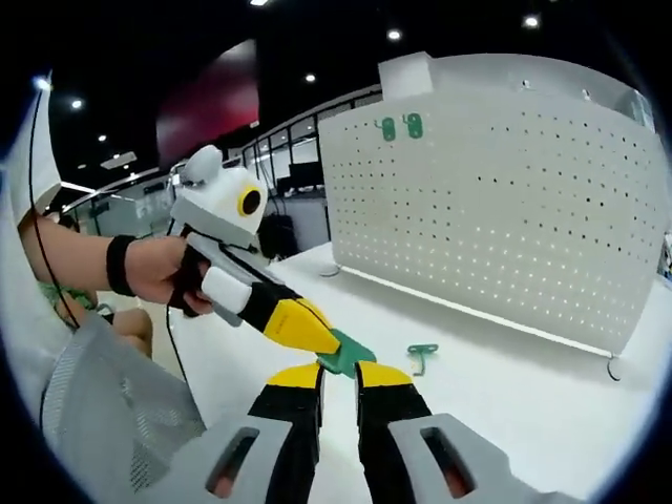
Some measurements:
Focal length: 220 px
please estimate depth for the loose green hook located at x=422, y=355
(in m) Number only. 0.271
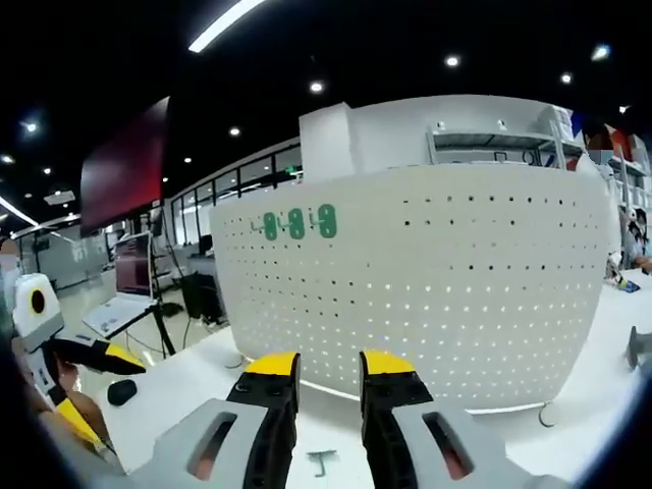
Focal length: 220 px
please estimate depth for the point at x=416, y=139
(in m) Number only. 2.246
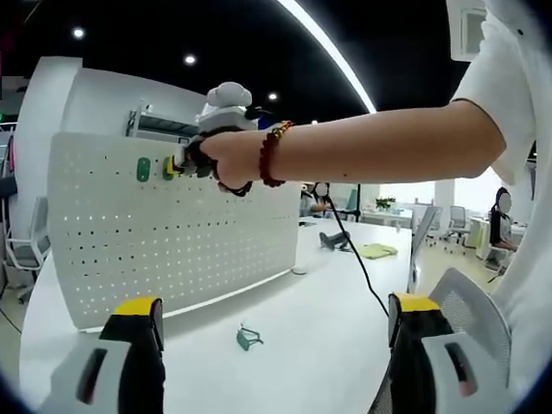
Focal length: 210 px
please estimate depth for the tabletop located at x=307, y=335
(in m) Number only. 0.360
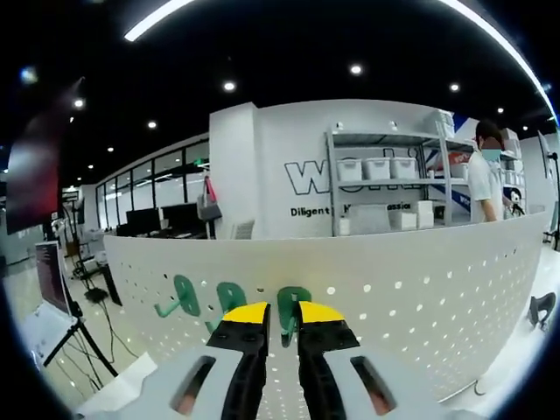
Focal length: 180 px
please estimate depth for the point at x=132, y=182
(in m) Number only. 3.737
